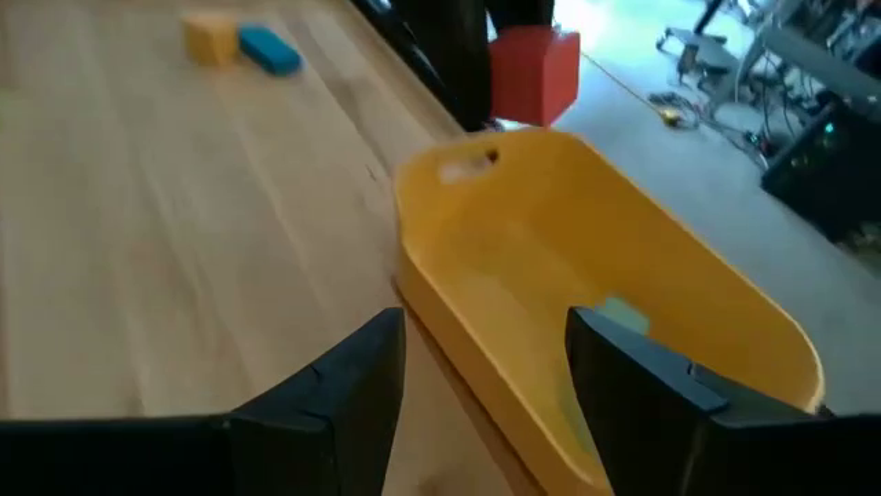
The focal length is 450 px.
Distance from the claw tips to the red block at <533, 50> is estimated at 112 mm.
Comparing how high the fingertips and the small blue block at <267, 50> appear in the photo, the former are lower.
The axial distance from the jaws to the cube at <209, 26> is 307 mm.
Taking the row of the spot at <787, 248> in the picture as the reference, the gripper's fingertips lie below it.
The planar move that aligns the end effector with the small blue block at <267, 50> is 171 mm left and 82 mm up.
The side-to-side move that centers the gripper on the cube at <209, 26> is 208 mm left.
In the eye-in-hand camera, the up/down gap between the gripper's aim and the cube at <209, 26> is 98 mm up.
